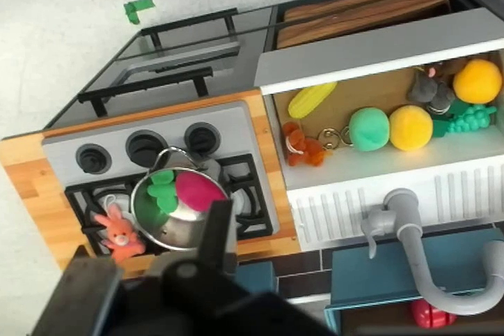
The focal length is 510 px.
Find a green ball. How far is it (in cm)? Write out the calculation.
Pixel: (369, 123)
Opposite edges: (369, 107), (369, 150)
Apparent span = 150 - 107 = 43 px
Actual span: about 6.6 cm
Distance = focal length * actual span / apparent span = 510 * 6.6 / 43 = 78.3 cm
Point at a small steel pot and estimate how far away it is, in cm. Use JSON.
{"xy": [171, 228], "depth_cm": 69.5}
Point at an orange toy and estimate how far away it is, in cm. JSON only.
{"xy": [304, 150], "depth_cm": 78.5}
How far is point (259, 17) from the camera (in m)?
1.126
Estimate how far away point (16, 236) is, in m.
1.553
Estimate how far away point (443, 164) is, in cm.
73.6
